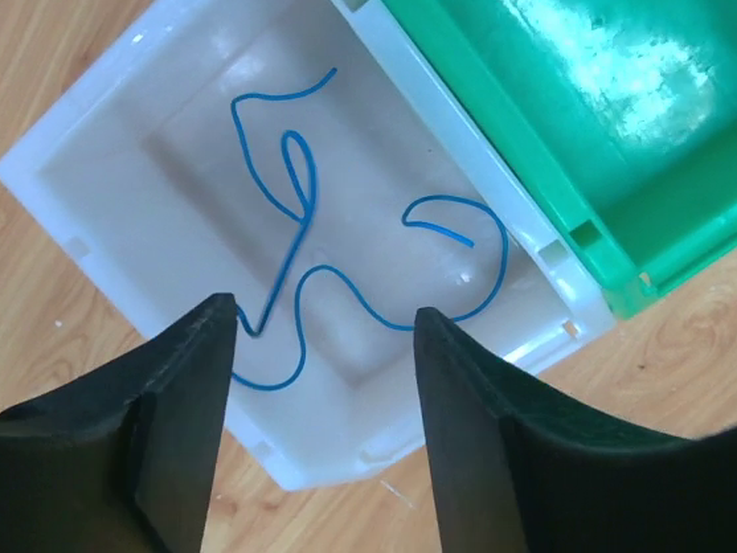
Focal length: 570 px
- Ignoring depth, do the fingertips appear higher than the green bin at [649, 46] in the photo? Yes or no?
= No
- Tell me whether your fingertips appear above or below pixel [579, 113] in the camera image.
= Below
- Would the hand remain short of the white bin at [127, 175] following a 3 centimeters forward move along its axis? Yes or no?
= Yes
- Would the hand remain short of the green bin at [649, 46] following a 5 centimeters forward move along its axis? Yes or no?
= Yes
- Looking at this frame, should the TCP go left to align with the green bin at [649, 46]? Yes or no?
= No
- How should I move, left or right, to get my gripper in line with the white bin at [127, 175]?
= left
